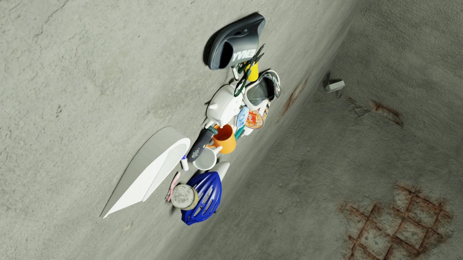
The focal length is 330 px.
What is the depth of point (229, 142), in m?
1.280
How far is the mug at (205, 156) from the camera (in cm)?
117.5
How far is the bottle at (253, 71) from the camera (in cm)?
107.4
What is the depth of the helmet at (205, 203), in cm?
136.4
